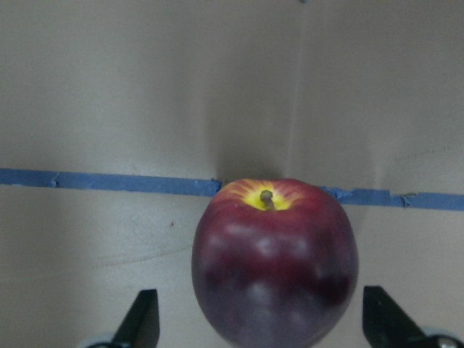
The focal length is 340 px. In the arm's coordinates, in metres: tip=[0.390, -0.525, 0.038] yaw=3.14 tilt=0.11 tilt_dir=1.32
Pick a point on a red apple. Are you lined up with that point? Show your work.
Red apple: pixel (274, 257)
Spot straight below the gripper: (258, 295)
Error right in the picture ≈ 0.005 m
Error up in the picture ≈ 0.032 m
Picture right, in the arm's axes = (cos(yaw), sin(yaw)) = (cos(3.14), sin(3.14)) = (-1.000, 0.002)
Picture up, in the arm's axes = (-sin(yaw), cos(yaw)) = (-0.002, -1.000)
Move = error right * picture right + error up * picture up = 0.005 * (-1.000, 0.002) + 0.032 * (-0.002, -1.000) = (-0.005, -0.032) m
Goal = tip + move = (0.390, -0.525) + (-0.005, -0.032) = (0.385, -0.557) m
Distance to move = sqrt((-0.005)^2 + (-0.032)^2) = 0.032 m
Lined up (within 0.02 m)? 0.032 >= 0.02, so no
